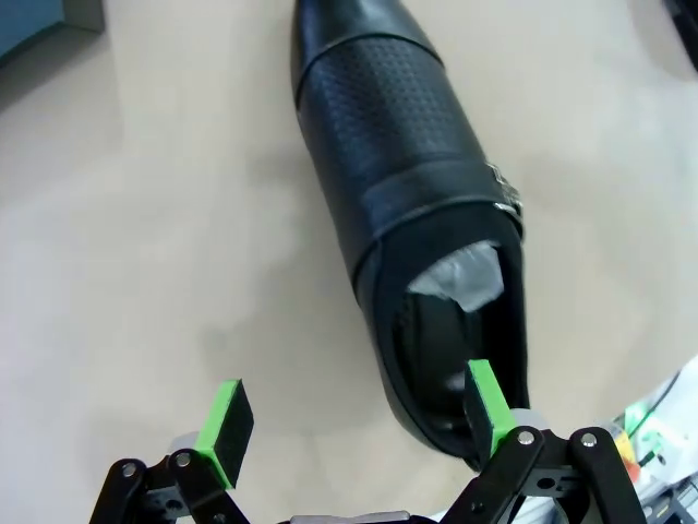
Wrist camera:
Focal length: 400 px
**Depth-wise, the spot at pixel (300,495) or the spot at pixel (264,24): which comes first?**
spot at pixel (264,24)

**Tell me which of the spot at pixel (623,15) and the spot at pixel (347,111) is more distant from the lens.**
spot at pixel (623,15)

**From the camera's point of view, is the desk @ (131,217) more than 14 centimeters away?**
Yes.

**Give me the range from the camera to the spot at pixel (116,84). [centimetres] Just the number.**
19.3

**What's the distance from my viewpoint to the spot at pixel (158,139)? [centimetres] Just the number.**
20.4

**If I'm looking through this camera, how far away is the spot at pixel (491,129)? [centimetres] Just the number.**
23.2

